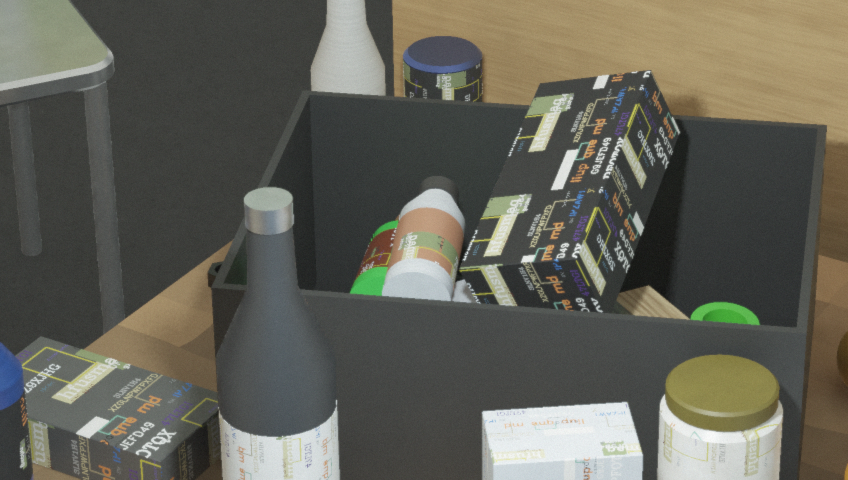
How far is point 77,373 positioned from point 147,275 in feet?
5.68

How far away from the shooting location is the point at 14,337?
11.874 ft

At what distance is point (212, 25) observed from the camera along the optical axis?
4.44m

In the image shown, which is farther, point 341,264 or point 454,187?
point 341,264

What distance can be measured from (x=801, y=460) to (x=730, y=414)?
0.24m

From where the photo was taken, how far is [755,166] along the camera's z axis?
209.1cm

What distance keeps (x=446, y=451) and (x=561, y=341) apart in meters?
0.12

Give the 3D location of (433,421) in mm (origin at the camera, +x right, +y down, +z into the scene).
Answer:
(7, 124, 1899)

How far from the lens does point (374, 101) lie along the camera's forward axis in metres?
2.12

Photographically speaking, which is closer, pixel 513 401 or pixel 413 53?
pixel 513 401

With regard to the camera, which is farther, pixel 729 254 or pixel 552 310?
pixel 729 254

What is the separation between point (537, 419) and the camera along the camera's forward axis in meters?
1.73

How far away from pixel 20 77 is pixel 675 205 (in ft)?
4.33

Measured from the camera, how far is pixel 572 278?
1888 mm

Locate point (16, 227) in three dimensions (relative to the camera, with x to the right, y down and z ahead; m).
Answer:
(-0.569, -0.017, 3.873)

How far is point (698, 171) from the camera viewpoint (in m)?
2.10

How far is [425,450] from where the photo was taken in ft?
6.27
